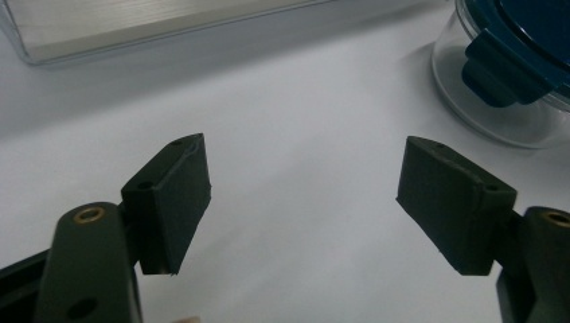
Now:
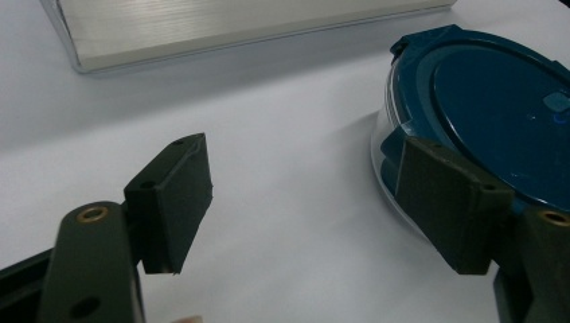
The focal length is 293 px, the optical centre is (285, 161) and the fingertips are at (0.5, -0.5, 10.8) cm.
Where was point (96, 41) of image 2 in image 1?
[44, 27]
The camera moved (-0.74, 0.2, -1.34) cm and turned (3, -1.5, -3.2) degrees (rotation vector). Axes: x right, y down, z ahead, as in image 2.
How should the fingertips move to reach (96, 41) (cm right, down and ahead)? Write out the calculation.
Same point in image 1: (44, 27)
Lens distortion: small
Without the rotation = (44, 27) rotated by (-3, 1.5, 3.2) degrees = (69, 35)
Disparity in x = 69 - 96 = -27 px
Pixels from centre = 69 - 285 = -216 px
Depth = (focal length × move right - pixels from centre × move ahead) / disparity = (293 × (-0.74) - (-216) × (-1.34)) / (-27) = (-216.82 - 289.44) / (-27) = -506.26 / (-27) = 18.8 cm
Right of the camera ≈ -12.3 cm
Down from the camera ≈ -7.8 cm
Offset = (right, down, depth) - fingertips = (-12.3, -7.8, 18.8) - (0.5, -0.5, 10.8) = (-12.8, -7.3, 8.0) cm
Between the fingers? no
